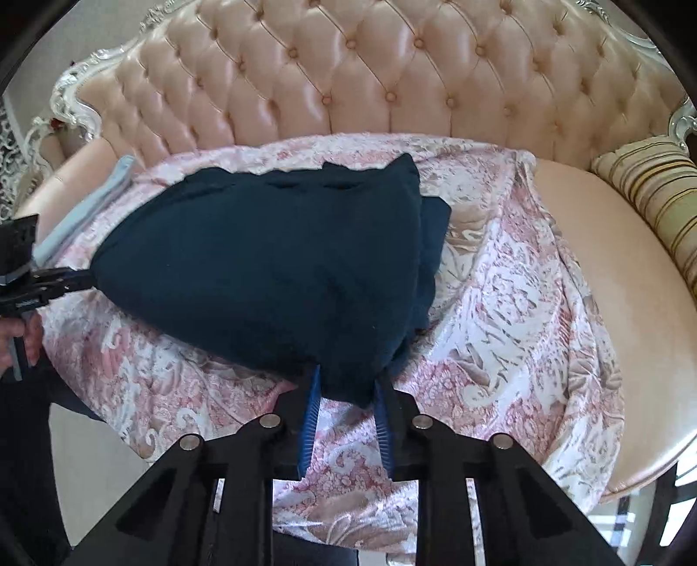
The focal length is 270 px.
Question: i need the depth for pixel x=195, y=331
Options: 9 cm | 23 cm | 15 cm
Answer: 15 cm

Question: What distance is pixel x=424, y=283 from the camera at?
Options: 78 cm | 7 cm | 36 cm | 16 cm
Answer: 16 cm

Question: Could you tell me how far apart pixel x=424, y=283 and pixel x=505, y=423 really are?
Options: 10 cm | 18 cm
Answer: 10 cm

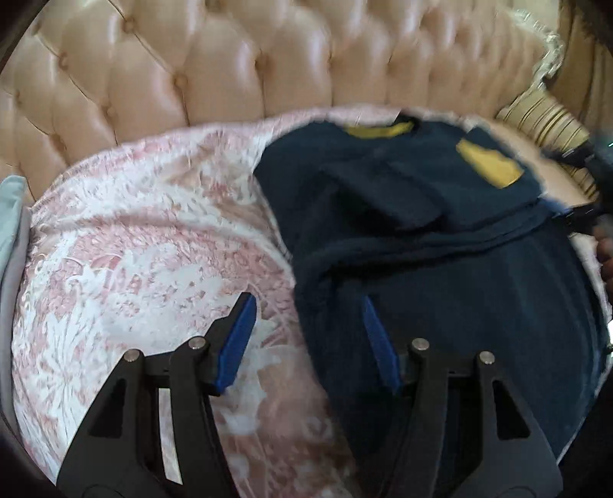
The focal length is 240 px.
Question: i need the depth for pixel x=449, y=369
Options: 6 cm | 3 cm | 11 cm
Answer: 6 cm

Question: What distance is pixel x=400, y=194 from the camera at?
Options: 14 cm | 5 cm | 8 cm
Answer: 14 cm

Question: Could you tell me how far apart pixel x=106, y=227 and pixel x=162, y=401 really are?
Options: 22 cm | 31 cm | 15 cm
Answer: 15 cm

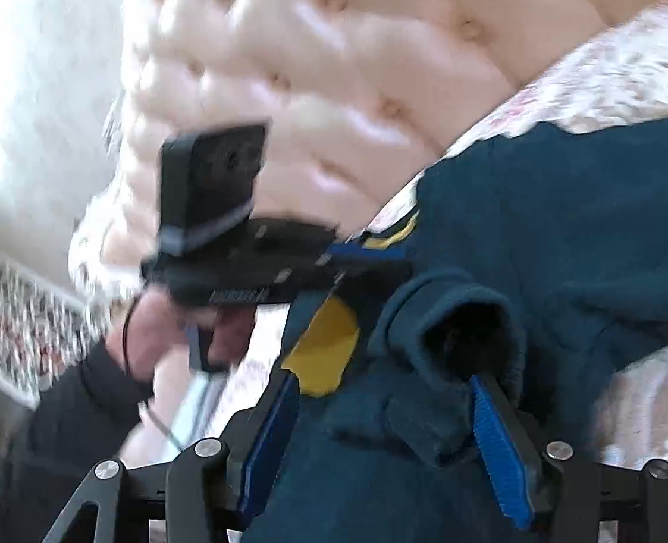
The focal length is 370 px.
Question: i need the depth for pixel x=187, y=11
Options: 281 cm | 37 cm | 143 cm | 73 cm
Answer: 37 cm

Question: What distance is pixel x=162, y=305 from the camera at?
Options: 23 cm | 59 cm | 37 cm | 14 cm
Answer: 23 cm

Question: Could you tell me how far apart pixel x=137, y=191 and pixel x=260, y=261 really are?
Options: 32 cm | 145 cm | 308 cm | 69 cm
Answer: 69 cm

